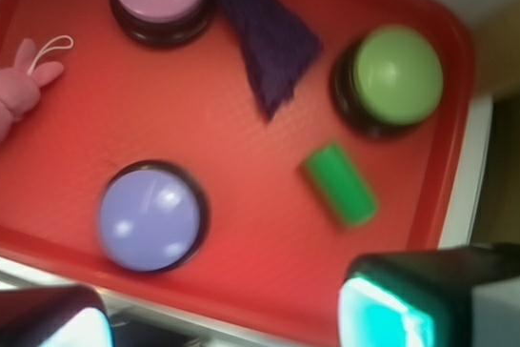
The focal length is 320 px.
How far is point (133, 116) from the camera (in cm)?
27.5
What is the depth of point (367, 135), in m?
0.279
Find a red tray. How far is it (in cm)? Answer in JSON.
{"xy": [127, 103], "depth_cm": 27.5}
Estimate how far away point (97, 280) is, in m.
0.255
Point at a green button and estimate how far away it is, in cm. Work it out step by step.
Location: (398, 67)
Endpoints: (398, 27), (398, 124)
Span in pixels = 124 - 27 = 97 px
Actual span ≈ 7.9 cm
Distance from the camera = focal length * actual span / span in pixels = 320 * 7.9 / 97 = 26.1 cm
